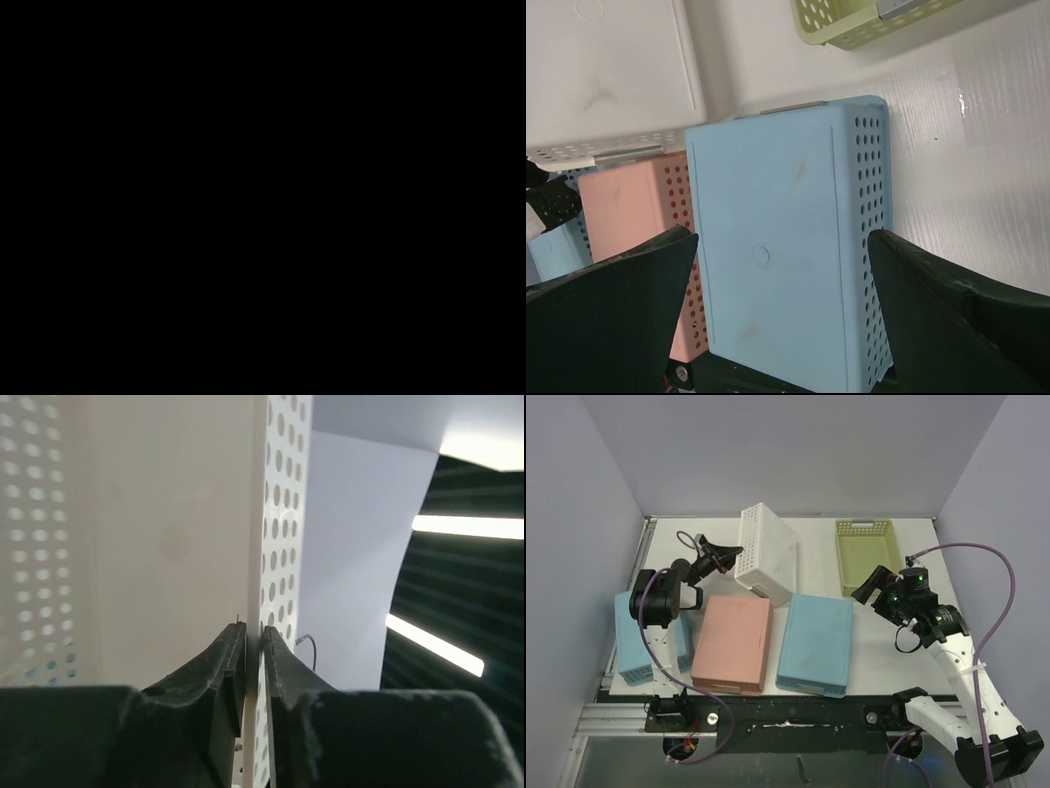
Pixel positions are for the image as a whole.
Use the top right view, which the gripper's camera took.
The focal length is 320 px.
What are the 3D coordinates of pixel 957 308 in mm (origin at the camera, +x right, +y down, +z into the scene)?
(40, 26, 74)

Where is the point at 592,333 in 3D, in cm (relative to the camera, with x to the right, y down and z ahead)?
(-4.3, 3.1, 7.1)

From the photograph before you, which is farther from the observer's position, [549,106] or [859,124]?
[549,106]

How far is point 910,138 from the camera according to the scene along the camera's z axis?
0.999 feet

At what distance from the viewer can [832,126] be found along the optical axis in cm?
25.5

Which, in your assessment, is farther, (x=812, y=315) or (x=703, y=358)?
(x=703, y=358)

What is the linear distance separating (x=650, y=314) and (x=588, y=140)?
0.993ft

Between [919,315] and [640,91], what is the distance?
1.214 ft

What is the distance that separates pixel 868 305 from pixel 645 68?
349mm

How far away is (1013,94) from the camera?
25.9 centimetres

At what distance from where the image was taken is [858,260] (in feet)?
0.890

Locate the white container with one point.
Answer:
[607, 65]

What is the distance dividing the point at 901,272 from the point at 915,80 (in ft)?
0.794

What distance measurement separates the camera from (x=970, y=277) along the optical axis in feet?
0.281

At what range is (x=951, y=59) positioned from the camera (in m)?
0.277

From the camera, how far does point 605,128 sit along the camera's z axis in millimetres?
342

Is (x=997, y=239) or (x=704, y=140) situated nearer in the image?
(x=997, y=239)

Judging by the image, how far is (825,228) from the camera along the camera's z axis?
27.2cm

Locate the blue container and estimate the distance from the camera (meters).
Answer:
(779, 255), 0.301 meters
